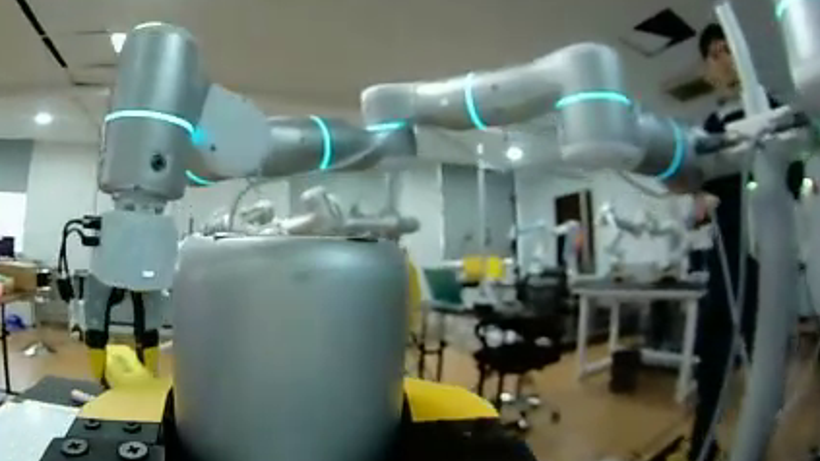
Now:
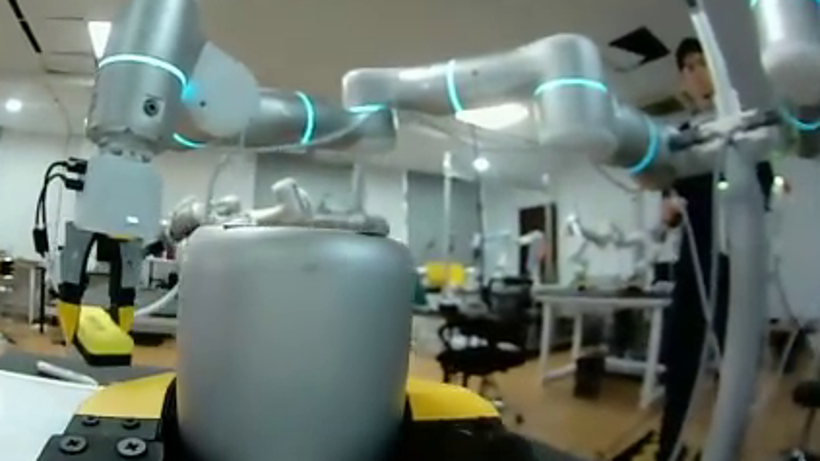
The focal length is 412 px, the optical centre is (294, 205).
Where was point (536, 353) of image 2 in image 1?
[572, 347]
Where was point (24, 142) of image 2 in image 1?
[56, 153]
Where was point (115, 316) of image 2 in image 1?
[141, 357]
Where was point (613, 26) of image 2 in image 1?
[636, 12]
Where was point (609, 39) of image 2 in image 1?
[634, 25]
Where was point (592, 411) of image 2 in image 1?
[628, 407]
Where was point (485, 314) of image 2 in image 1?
[519, 312]
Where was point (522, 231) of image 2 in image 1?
[558, 221]
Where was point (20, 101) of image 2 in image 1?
[49, 114]
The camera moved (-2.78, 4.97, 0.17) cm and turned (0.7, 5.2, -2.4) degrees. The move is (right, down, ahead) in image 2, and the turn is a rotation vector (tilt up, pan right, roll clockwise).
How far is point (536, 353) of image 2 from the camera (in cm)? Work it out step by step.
Same point in image 1: (572, 347)
Lens distortion: too large to triangulate
Estimated depth ≈ 362.3 cm
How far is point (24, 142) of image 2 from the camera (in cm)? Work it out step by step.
Same point in image 1: (56, 153)
Lens distortion: too large to triangulate
Estimated depth ≈ 419.3 cm
